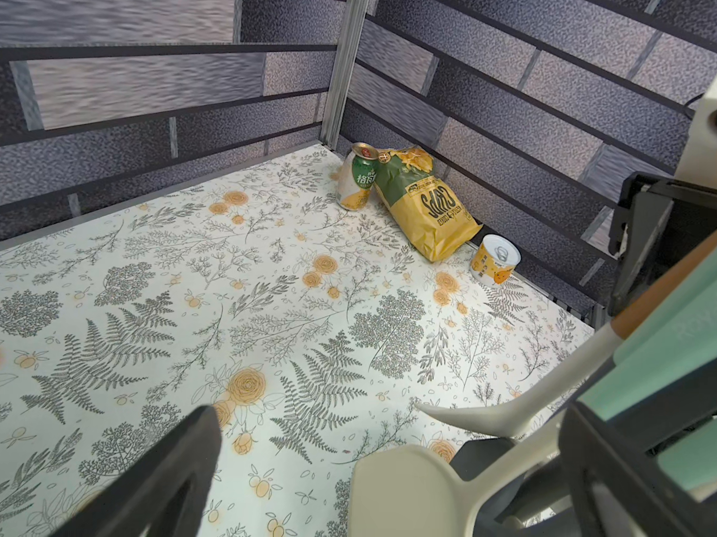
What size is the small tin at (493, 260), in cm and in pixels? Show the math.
Actual size ~ 8.9 cm
Endpoints: (480, 281), (507, 240)
Apparent size = sqrt((507 - 480)**2 + (281 - 240)**2) = 49 px
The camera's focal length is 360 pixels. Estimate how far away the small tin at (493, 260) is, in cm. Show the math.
Distance = focal length * actual size / apparent size = 360 * 8.9 / 49 = 65.4 cm
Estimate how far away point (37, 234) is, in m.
0.466
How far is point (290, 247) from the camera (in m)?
0.583
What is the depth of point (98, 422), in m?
0.335
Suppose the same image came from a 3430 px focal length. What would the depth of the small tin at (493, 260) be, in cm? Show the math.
Distance = focal length * actual size / apparent size = 3430 * 8.9 / 49 = 623.0 cm
